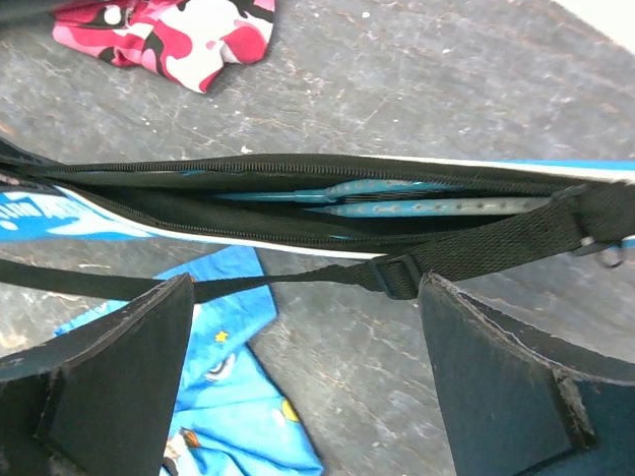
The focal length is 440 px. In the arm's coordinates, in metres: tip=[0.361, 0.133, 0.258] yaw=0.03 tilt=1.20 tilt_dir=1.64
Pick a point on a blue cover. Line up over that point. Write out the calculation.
Blue cover: pixel (236, 429)
Going straight down, the gripper lands at: (343, 339)
Offset right in the picture ≈ -0.090 m
Offset up in the picture ≈ -0.073 m
Picture right, in the arm's axes = (cos(yaw), sin(yaw)) = (cos(0.03), sin(0.03)) = (1.000, 0.030)
Picture up, in the arm's axes = (-sin(yaw), cos(yaw)) = (-0.030, 1.000)
Move = offset right × picture right + offset up × picture up = -0.090 × (1.000, 0.030) + (-0.073) × (-0.030, 1.000) = (-0.088, -0.076) m
Goal = tip + move = (0.361, 0.133) + (-0.088, -0.076) = (0.273, 0.057) m
Distance to move = √((-0.088)² + (-0.076)²) = 0.116 m
Lined up before the move (within 0.02 m)? 0.116 ≥ 0.02, so no
